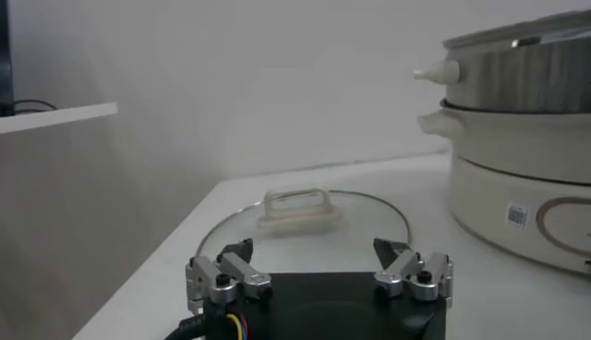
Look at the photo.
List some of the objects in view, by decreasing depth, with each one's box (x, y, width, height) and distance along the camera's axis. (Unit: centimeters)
glass lid: [197, 188, 214, 85]; 43.7 cm
white shelf: [0, 103, 118, 31]; 36.6 cm
white electric cooker: [416, 10, 175, 265]; 26.2 cm
metal steamer pot: [415, 10, 176, 104]; 23.9 cm

